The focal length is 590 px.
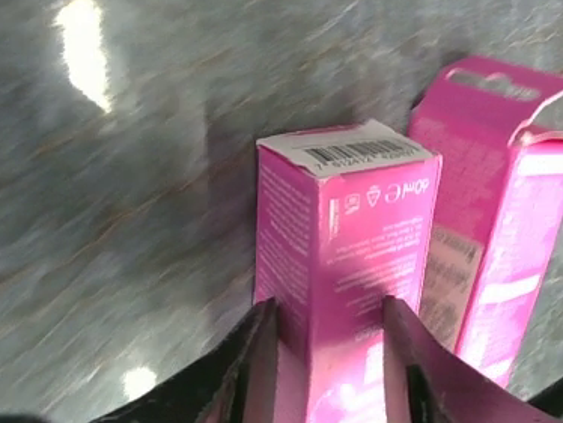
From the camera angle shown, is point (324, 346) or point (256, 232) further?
point (256, 232)

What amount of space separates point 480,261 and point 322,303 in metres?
0.050

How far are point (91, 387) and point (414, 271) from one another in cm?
8.4

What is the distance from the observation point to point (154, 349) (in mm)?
153

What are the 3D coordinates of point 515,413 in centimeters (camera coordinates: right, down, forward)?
(3.1, 2.7, 7.5)

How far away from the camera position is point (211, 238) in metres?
0.151

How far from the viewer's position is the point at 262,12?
0.450 ft

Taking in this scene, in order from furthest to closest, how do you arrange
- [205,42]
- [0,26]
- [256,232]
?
[256,232] → [205,42] → [0,26]

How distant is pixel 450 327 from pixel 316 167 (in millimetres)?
70

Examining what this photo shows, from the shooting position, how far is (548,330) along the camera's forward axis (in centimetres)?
27.2

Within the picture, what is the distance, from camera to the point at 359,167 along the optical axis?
12.6 centimetres

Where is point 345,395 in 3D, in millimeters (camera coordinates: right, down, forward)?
(16, 46, 145)

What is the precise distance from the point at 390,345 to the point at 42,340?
0.254 ft

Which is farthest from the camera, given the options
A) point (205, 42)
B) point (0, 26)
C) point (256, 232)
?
point (256, 232)

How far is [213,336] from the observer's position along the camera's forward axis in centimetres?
16.2

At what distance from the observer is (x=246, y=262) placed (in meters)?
0.159

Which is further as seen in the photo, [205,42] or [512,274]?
[512,274]

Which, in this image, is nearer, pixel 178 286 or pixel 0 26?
pixel 0 26

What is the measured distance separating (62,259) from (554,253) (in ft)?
0.668

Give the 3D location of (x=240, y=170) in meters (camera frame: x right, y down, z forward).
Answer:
(-0.010, -0.010, 0.148)

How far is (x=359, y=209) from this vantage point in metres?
0.128

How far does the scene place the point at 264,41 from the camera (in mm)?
140

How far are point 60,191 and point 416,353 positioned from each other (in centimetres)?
7.9
